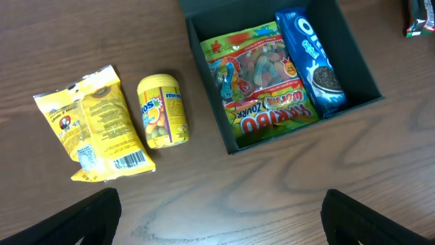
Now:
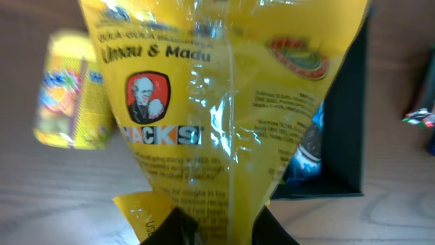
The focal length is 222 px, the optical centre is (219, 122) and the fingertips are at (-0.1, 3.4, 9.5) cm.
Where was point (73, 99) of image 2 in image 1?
[161, 111]
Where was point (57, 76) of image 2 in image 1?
[147, 102]
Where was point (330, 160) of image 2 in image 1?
[348, 85]
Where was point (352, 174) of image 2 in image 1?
[368, 86]
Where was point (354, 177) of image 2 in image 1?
[371, 88]
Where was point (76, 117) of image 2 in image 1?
[167, 121]
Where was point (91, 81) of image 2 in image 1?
[166, 97]
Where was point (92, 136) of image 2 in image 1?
[180, 131]
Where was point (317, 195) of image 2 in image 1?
[347, 110]
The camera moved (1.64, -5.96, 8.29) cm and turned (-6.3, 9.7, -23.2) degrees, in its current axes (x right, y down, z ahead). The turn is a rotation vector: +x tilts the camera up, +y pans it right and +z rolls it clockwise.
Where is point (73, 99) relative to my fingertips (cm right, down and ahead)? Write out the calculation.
Same point in image 1: (161, 111)
Lens distortion: small
Corrected for the turn = (161, 111) rotated by (6.3, -9.7, 23.2) degrees = (133, 54)
Shift in x = 133 - 73 = 60 px
Pixels from centre = 133 - 219 = -86 px
Depth = (focal length · move right - pixels from centre · move ahead) / shift = (222 · 1.64 - (-86) · 8.29) / 60 = (364.08 - (-712.94)) / 60 = 1077.02 / 60 = 18.0 cm
Right of the camera ≈ -12.0 cm
Down from the camera ≈ -1.9 cm
Offset = (right, down, depth) - fingertips = (-12.0, -1.9, 18.0) - (-0.1, 3.4, 9.5) = (-11.9, -5.3, 8.5) cm
Between the fingers? no
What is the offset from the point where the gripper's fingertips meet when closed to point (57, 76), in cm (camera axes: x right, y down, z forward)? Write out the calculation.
Same point in image 1: (147, 102)
Lens distortion: small
Corrected for the turn = (147, 102) rotated by (6.3, -9.7, 23.2) degrees = (122, 38)
Shift in x = 122 - 57 = 65 px
Pixels from centre = 122 - 219 = -97 px
Depth = (focal length · move right - pixels from centre · move ahead) / shift = (222 · 1.64 - (-97) · 8.29) / 65 = (364.08 - (-804.13)) / 65 = 1168.21 / 65 = 18.0 cm
Right of the camera ≈ -13.3 cm
Down from the camera ≈ -3.8 cm
Offset = (right, down, depth) - fingertips = (-13.3, -3.8, 18.0) - (-0.1, 3.4, 9.5) = (-13.2, -7.2, 8.5) cm
Between the fingers? no
